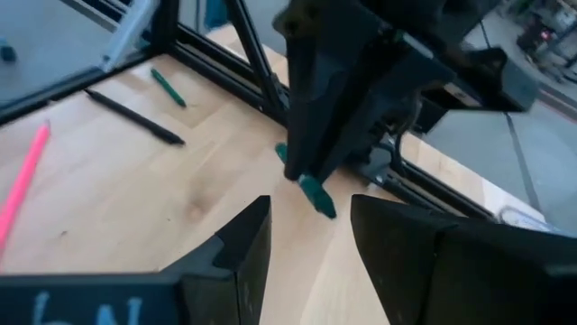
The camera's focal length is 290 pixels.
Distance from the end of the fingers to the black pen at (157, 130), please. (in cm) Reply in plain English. 32.7 cm.
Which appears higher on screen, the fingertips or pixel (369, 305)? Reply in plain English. The fingertips are higher in the image.
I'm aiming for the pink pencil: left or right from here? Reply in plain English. Left, no doubt.
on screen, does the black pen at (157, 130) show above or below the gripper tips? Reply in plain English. The black pen at (157, 130) appears above the gripper tips in the photo.
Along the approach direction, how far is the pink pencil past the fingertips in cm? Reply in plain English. 14.5 cm in the pointing direction.
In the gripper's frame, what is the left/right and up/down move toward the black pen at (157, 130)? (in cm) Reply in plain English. It's 18.3 cm to the left and 4.0 cm down.
